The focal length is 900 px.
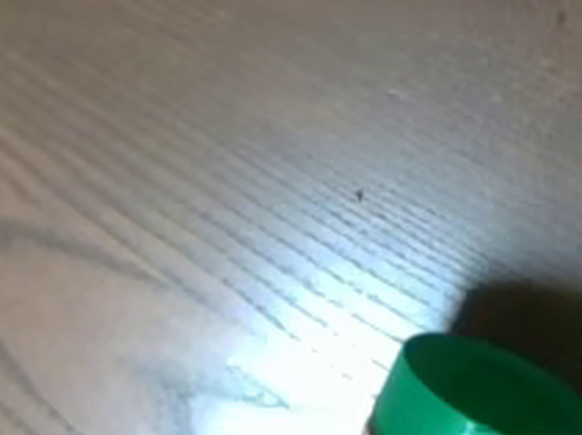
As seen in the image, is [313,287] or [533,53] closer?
[533,53]

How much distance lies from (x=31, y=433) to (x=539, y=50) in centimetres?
24.5

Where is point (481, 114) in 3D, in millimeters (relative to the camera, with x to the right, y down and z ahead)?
(63, -34, 286)

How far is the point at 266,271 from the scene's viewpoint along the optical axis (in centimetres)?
32.2

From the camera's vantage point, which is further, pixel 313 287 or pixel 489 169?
pixel 313 287

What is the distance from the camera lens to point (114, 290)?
1.141 ft

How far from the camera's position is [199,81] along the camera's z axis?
324mm

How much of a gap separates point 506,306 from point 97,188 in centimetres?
15.8

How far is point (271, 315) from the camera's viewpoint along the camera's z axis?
12.73 inches

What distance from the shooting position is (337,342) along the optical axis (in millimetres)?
314

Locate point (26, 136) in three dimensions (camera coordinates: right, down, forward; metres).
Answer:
(-0.100, -0.032, 0.356)

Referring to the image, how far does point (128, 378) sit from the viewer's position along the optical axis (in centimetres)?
35.0

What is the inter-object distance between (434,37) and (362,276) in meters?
0.085

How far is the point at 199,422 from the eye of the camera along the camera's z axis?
0.340 metres

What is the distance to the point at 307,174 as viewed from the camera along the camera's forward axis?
1.024 ft

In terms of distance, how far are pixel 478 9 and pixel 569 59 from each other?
1.32 inches

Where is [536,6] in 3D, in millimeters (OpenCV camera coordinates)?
(78, -67, 275)

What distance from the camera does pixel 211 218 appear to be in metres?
0.329

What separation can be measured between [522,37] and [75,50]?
16.7cm

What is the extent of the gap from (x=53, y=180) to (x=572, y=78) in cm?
19.7
